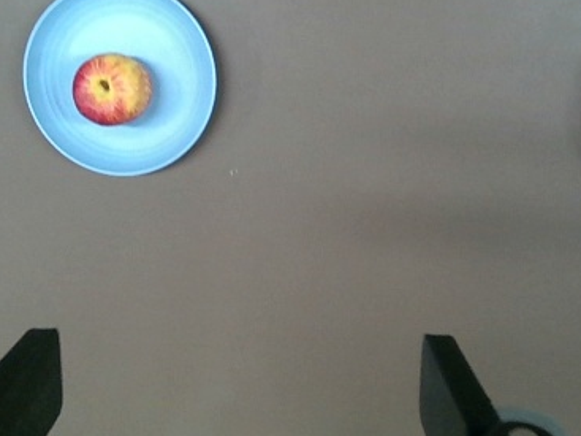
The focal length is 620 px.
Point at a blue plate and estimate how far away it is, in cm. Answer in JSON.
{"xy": [122, 16], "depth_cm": 63.3}
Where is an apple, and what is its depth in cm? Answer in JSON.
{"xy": [111, 87], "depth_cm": 58.9}
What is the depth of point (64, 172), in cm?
67.0
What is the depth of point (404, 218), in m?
0.661
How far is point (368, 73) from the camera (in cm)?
63.9
